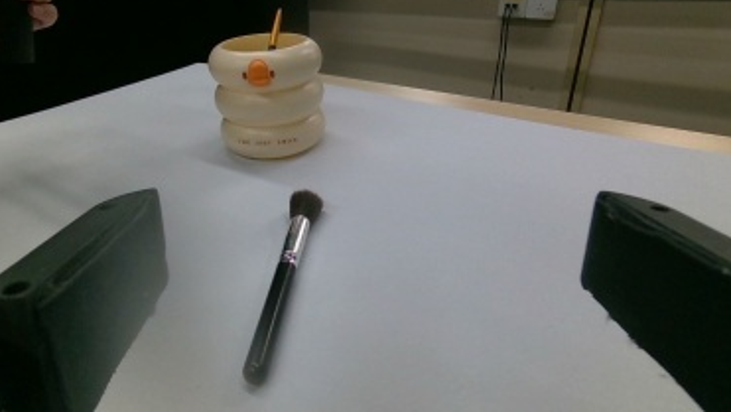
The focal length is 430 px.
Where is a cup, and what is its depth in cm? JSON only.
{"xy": [268, 85], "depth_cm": 35.3}
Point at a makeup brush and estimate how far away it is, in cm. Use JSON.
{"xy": [304, 204], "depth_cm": 30.1}
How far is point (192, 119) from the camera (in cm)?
50.5
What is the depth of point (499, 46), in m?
1.444
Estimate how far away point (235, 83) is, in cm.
36.0
